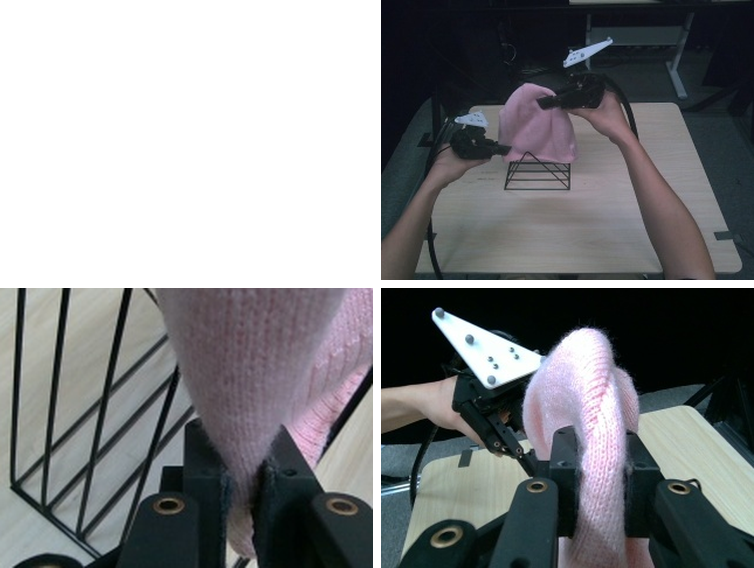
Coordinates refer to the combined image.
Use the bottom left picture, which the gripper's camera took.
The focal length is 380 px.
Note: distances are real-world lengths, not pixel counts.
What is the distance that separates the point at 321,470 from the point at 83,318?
0.828 feet

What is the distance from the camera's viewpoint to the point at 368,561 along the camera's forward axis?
2.22 inches

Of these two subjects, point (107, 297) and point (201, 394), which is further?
point (107, 297)

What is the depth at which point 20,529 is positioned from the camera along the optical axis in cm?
26.0

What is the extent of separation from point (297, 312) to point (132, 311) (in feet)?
1.054

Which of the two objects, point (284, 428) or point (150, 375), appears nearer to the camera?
point (284, 428)

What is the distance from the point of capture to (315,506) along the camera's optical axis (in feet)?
0.237

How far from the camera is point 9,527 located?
0.261 m

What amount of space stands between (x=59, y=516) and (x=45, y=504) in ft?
0.042

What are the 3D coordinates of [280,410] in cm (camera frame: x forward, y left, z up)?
(8.0, -2.0, 0.4)

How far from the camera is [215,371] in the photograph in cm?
7.2

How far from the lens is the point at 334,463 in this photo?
11.18 inches

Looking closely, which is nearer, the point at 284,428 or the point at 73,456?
the point at 284,428

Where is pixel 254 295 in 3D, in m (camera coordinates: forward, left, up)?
(0.059, -0.011, 0.021)

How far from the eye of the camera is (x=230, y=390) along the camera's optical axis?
7.4 centimetres

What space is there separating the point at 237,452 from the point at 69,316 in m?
0.318

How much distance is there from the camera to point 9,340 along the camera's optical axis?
0.342m

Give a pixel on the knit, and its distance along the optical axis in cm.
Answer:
[256,345], 6.6 cm
